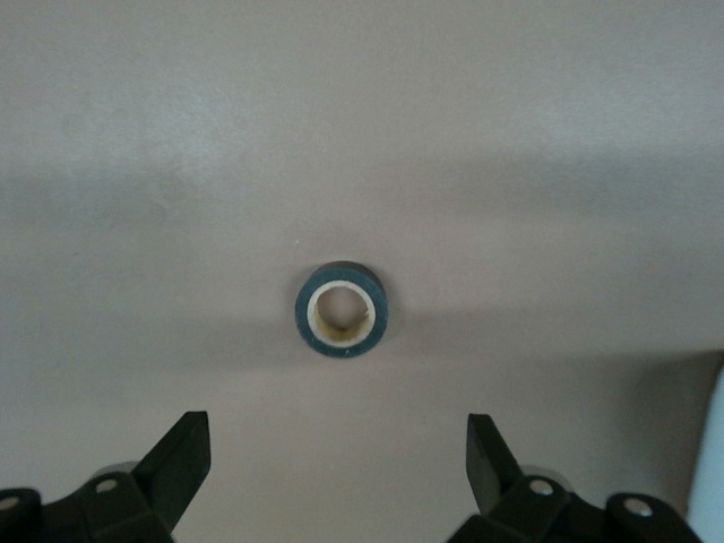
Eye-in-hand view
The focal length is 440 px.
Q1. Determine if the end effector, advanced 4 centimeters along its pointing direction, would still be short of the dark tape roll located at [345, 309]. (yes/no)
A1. yes

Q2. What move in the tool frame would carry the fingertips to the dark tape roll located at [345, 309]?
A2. 0.2 centimeters to the left, then 3.4 centimeters up, then 9.9 centimeters forward

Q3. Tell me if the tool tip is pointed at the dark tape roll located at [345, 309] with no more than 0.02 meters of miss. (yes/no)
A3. no

